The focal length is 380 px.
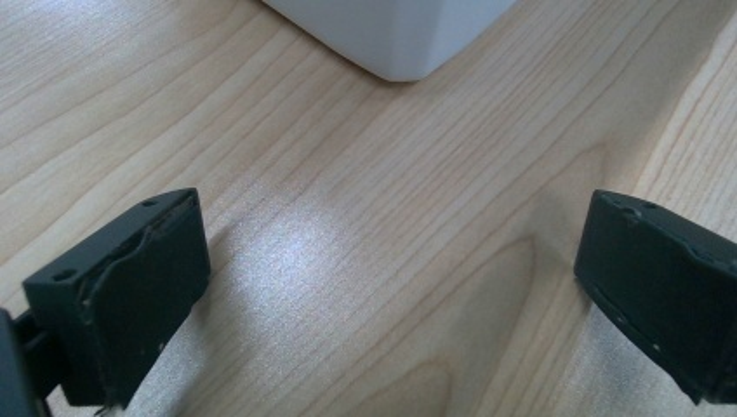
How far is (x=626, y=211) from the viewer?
0.241 feet

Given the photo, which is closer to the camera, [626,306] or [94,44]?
[626,306]

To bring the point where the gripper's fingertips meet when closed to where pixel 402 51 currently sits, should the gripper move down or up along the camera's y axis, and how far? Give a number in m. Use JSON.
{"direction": "up", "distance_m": 0.050}

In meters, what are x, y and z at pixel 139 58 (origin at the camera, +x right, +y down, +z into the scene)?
(-0.076, -0.050, 0.124)

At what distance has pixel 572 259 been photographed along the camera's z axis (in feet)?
0.329

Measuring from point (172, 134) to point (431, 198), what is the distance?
79 millimetres

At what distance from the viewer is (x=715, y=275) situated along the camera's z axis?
5.7 centimetres

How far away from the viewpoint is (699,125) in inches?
4.65

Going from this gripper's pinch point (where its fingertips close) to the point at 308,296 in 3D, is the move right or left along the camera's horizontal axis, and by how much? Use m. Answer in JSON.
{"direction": "left", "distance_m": 0.025}

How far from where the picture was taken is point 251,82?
12.1cm

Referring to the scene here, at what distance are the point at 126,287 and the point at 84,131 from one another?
0.078 meters

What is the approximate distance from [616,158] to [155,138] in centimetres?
13.8

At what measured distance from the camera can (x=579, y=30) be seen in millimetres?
133

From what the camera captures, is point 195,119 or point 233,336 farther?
point 195,119

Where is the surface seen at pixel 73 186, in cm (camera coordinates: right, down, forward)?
(-8.3, -0.6, 10.5)

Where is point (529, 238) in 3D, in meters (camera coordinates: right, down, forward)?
(0.044, 0.008, 0.102)

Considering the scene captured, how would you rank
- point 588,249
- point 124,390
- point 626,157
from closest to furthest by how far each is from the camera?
1. point 124,390
2. point 588,249
3. point 626,157

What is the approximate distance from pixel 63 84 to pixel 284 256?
9.4cm

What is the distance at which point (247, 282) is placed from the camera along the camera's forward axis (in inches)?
3.79

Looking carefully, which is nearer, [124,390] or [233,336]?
[124,390]

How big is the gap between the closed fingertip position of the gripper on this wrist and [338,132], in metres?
0.036

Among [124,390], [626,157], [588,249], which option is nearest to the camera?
[124,390]

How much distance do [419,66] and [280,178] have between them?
0.051 metres

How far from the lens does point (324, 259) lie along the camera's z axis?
0.099 m

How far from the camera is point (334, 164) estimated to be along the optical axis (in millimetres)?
110

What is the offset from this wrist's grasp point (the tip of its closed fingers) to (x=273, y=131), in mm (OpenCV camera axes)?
(-38, -31, 0)
